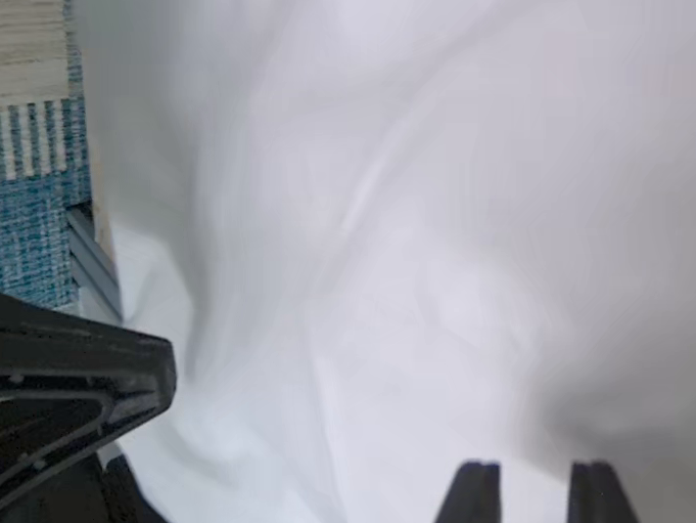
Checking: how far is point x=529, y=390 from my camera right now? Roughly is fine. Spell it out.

Eleven centimetres.

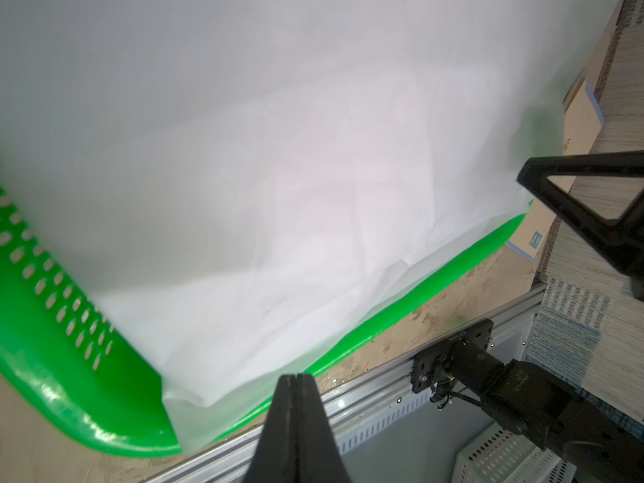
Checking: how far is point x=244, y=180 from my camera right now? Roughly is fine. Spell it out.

Ten centimetres.

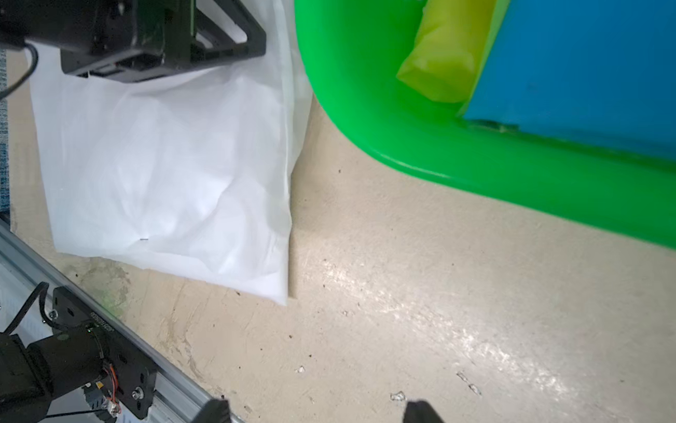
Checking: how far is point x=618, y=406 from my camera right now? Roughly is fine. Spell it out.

Nineteen centimetres.

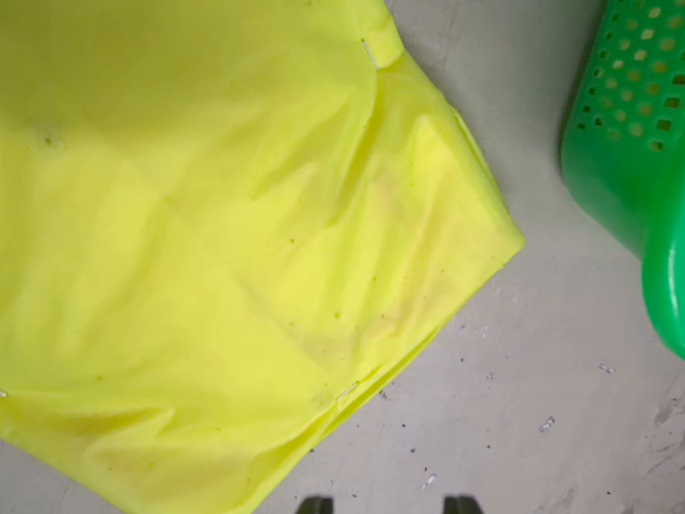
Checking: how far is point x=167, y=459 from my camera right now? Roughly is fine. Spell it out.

Twenty-one centimetres.

